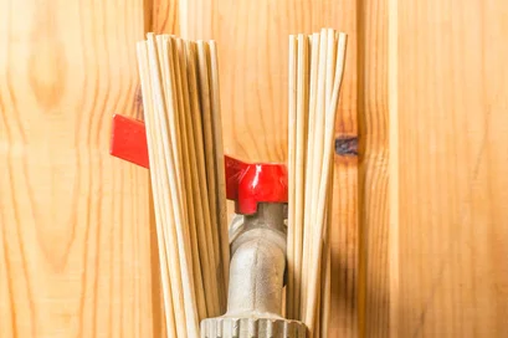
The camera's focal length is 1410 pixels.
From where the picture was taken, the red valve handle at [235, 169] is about 47.9 cm away.
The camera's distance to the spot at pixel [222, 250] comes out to 45.9 cm.
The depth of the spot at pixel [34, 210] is 52.4 cm.
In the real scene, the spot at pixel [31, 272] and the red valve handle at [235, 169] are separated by 9.9 cm, point to point.
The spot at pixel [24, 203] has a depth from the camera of 52.4 cm.
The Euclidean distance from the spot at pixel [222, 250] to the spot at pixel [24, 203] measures 10.5 cm.
